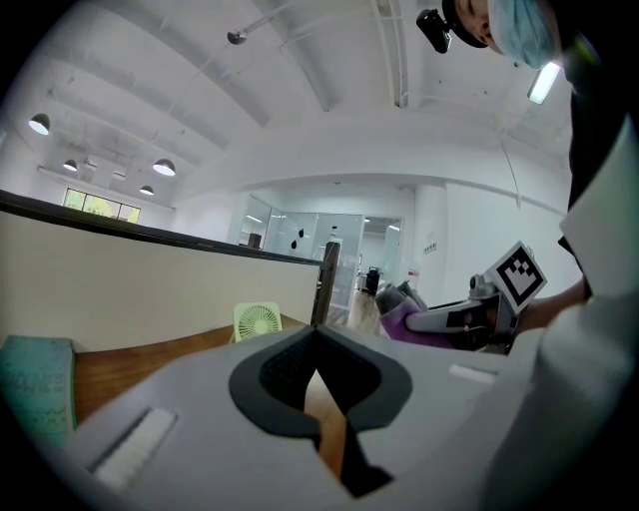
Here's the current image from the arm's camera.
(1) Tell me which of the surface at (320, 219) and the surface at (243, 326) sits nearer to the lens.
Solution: the surface at (243, 326)
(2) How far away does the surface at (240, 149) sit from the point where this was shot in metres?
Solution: ~2.87 m
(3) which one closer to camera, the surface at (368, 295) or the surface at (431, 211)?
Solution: the surface at (431, 211)
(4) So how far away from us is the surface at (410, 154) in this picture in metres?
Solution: ~1.51 m
